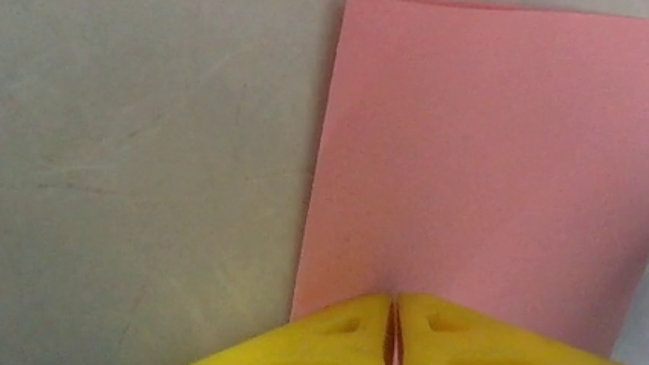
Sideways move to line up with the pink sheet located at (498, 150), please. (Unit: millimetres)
17 mm to the right
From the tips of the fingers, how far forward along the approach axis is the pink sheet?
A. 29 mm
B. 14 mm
B
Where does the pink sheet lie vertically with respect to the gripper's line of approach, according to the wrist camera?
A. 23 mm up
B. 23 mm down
A
